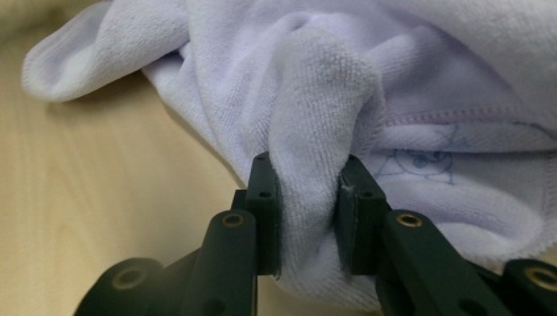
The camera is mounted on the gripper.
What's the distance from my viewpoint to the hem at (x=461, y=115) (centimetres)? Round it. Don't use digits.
Ten centimetres.
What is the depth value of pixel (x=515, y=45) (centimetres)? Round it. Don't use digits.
Eight centimetres.
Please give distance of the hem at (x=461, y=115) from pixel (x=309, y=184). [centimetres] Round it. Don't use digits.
Six centimetres.
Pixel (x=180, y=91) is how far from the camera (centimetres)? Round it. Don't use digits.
Sixteen centimetres.
